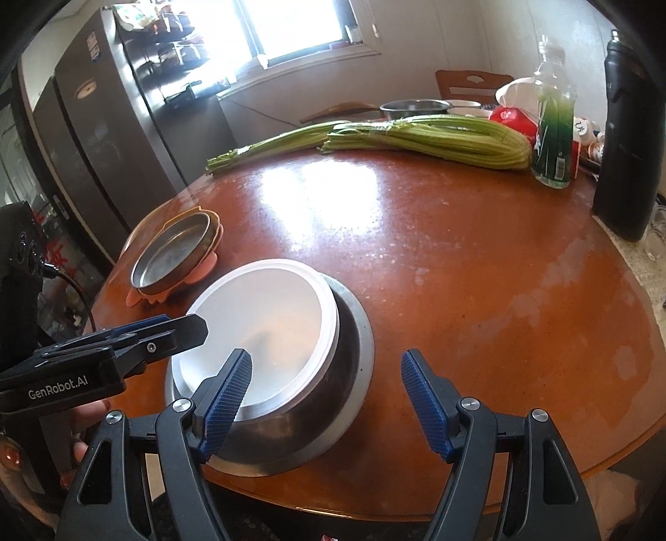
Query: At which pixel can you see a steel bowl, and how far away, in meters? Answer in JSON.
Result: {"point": [322, 416], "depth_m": 0.11}
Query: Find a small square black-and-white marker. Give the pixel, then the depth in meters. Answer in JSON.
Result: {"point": null, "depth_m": null}
